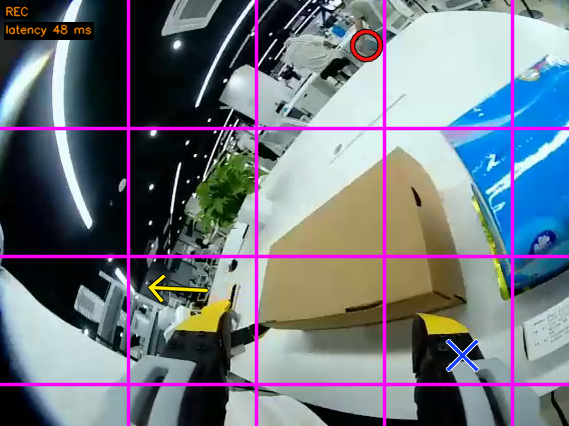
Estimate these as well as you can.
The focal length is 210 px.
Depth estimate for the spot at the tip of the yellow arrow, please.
84.6 in.
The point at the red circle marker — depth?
74.3 in.
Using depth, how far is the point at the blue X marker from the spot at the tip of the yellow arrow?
113.5 in.
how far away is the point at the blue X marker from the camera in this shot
1.8 in.
